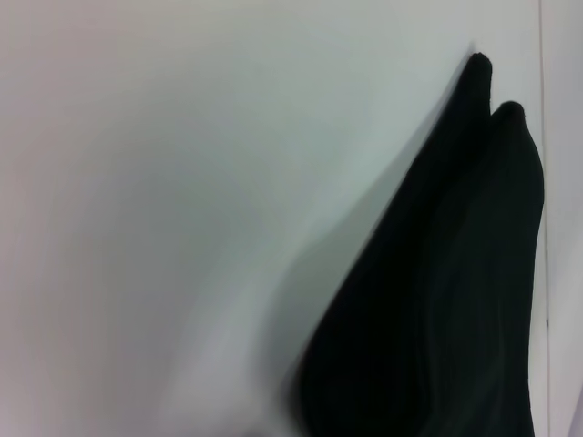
Distance from the spot at pixel <189, 356> to the spot at pixel <579, 161>?
1. 37.3 cm
2. 125.4 cm
3. 55.9 cm
4. 83.7 cm
3
Distance from the spot at pixel <298, 374> to the spot at pixel <351, 241>?
1. 10.5 cm
2. 5.2 cm
3. 43.2 cm
4. 21.3 cm
2
Distance from the spot at pixel <25, 309> to the spot at pixel <174, 314>?
1. 5.8 cm
2. 4.0 cm
2
distance from camera to the spot at pixel <351, 241>?
1. 31.9 cm
2. 20.7 cm
2
For the spot at pixel <339, 202> and the spot at pixel <579, 161>, whose distance to the camera is larger?
1. the spot at pixel <579, 161>
2. the spot at pixel <339, 202>
1
From this vantage point, how far off is the spot at pixel <298, 374>?
1. 54.7 cm
2. 92.4 cm
3. 32.4 cm
4. 19.2 cm
4
Which one is more distant from the lens: the spot at pixel <25, 309> or the spot at pixel <189, 356>?
1. the spot at pixel <25, 309>
2. the spot at pixel <189, 356>
2
